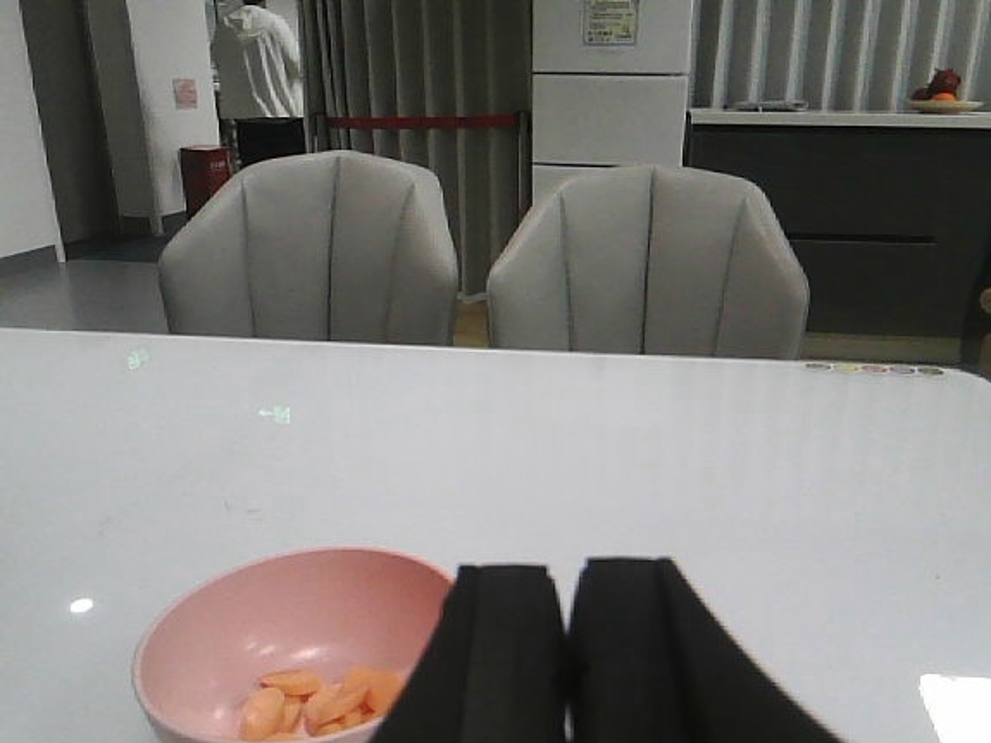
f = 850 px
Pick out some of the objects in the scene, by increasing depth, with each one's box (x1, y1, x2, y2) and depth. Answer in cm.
- orange food piece: [240, 688, 284, 741], 37.0 cm
- orange food piece: [303, 683, 341, 734], 37.7 cm
- orange food piece: [279, 696, 303, 733], 38.3 cm
- orange food piece: [364, 671, 405, 715], 38.9 cm
- orange food piece: [259, 669, 322, 696], 39.4 cm
- orange food piece: [341, 665, 376, 691], 39.6 cm
- gray upholstered chair: [488, 165, 808, 359], 134.4 cm
- gray upholstered chair: [159, 150, 458, 345], 142.8 cm

